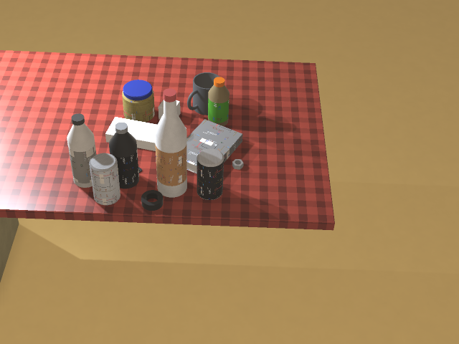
Q: Looking at this photo, what's the depth of pixel <336, 105>? No need to be exact.
A: 3.4 metres
Q: Could you estimate how far the mug at <201, 92> is from the camera? No need to be exact.
A: 2.0 metres
Q: In this image, which is closer: pixel <294, 48> or the jar at <138, 100>?
A: the jar at <138, 100>
Q: Taking depth into account, what's the distance between the mug at <201, 92> and pixel <170, 173>? No need to be exact.
A: 0.3 metres
Q: Order pixel <383, 99> and the bottle at <219, 102> by distance to the camera: which is closest?
A: the bottle at <219, 102>
Q: What's the distance between the bottle at <219, 102> and the jar at <138, 100>? No need to be exact.
A: 0.2 metres
Q: Pixel <111, 143> is how far from pixel <294, 86>? No need to be exact.
A: 0.7 metres
Q: Roughly how far is pixel <336, 105> from pixel <294, 48> in the actual scene? No need to be exact.
A: 0.5 metres
